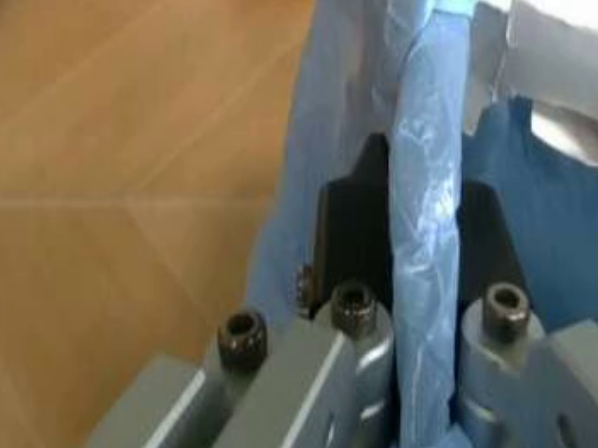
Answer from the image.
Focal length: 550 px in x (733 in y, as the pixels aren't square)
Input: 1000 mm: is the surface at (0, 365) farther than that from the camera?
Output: Nope.
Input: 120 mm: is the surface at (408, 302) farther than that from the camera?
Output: Nope.
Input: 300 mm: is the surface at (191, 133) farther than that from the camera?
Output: Yep.
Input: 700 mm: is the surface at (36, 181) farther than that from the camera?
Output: Nope.
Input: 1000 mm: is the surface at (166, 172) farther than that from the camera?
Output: Nope.
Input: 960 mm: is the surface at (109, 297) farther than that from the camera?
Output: Nope.
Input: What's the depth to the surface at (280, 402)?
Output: 74 mm.
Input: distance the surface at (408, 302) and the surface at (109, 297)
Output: 449 mm.
